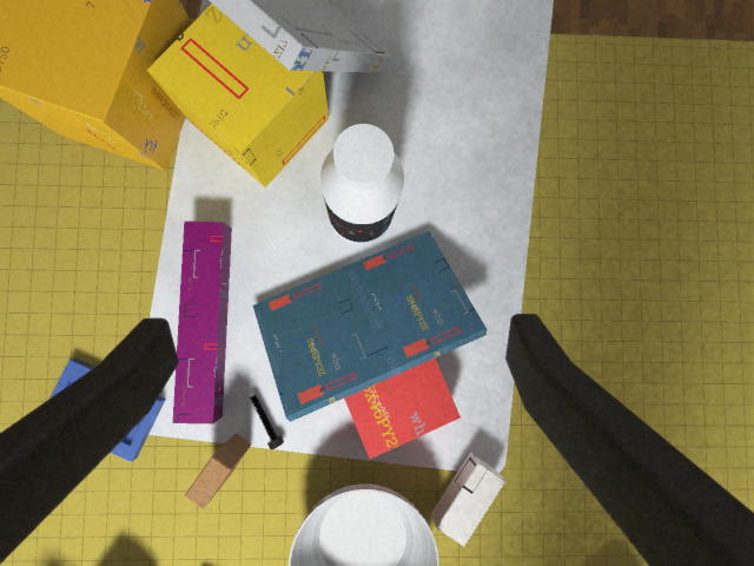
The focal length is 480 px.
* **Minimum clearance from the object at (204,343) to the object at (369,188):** 76mm
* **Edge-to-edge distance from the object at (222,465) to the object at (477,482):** 145mm
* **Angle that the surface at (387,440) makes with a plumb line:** 90 degrees
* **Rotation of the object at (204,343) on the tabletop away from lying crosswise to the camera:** 88 degrees
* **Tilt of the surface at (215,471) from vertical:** 90 degrees
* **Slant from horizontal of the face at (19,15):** 0 degrees
